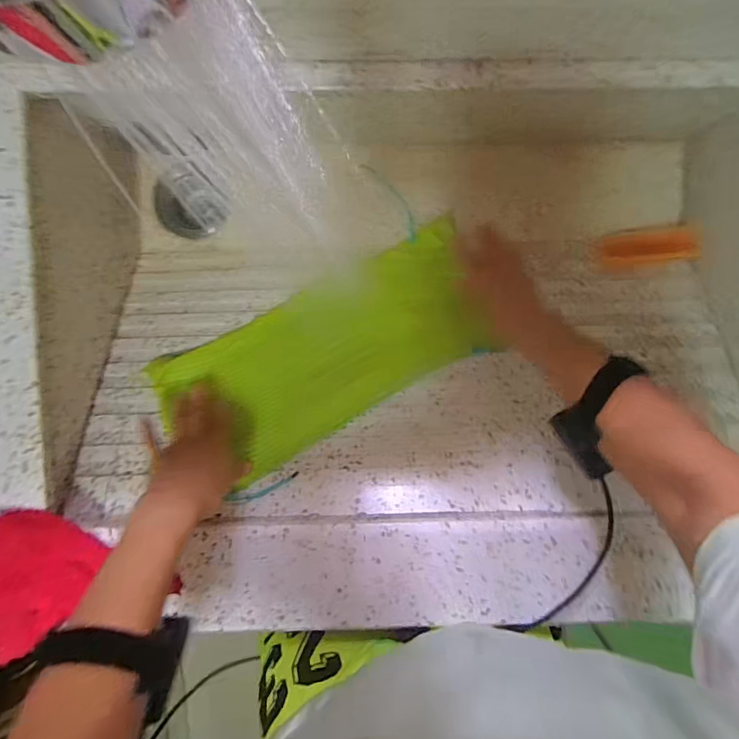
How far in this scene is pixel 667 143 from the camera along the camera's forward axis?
58.4 centimetres

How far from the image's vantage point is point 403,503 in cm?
49.6

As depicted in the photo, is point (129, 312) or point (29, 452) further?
point (129, 312)

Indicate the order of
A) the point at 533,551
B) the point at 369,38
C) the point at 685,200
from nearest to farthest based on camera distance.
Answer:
the point at 369,38
the point at 533,551
the point at 685,200

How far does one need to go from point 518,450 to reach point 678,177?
44.6cm

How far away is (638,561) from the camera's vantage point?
47.0cm

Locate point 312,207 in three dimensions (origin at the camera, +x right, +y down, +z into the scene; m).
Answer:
(-0.082, -0.236, 0.643)

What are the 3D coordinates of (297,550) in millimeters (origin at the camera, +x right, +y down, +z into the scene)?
(-72, 182, 473)

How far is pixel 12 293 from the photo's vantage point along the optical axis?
45.3 centimetres

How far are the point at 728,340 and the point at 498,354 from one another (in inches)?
11.06

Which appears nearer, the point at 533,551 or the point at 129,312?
the point at 533,551

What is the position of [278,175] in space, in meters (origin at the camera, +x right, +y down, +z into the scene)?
(-0.127, -0.272, 0.620)

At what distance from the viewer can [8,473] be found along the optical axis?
473 mm

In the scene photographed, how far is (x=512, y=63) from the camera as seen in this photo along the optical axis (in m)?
0.41

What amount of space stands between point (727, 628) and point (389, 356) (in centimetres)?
40.0

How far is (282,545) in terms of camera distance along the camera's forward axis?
473mm

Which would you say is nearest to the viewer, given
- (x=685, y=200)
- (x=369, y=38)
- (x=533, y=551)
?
(x=369, y=38)

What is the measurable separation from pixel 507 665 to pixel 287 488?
273 millimetres

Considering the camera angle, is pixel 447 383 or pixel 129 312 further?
pixel 129 312

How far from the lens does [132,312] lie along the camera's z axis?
0.62m

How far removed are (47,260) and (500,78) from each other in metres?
0.49

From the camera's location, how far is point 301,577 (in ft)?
1.55

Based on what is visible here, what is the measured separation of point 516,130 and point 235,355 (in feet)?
1.54
